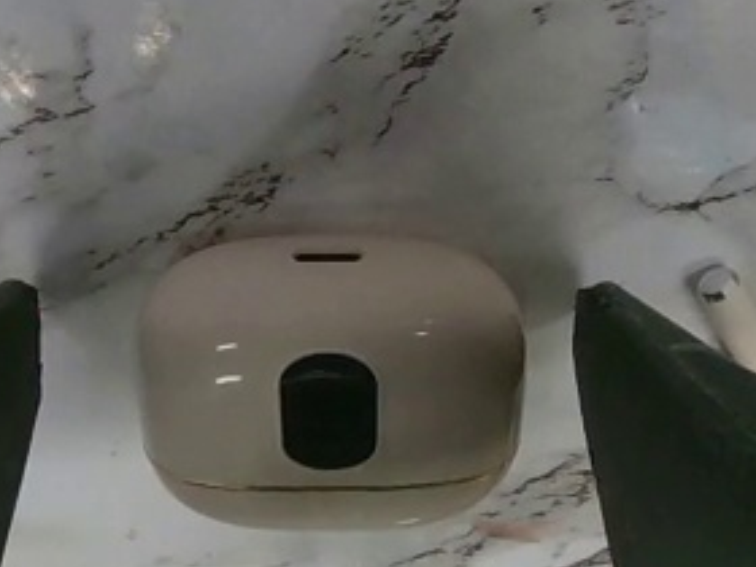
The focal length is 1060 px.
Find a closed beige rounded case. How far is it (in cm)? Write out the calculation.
Pixel: (333, 379)
Edge pixels: (141, 382), (522, 382)
Size in the image = 522 - 141 = 381 px
True size ~ 5.1 cm
Depth = focal length * true size / size in the image = 1060 * 5.1 / 381 = 14.2 cm
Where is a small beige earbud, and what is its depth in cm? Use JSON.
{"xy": [738, 322], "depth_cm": 15.6}
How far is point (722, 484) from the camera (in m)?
0.091
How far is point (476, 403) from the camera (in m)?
0.138
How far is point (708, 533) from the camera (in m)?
0.095
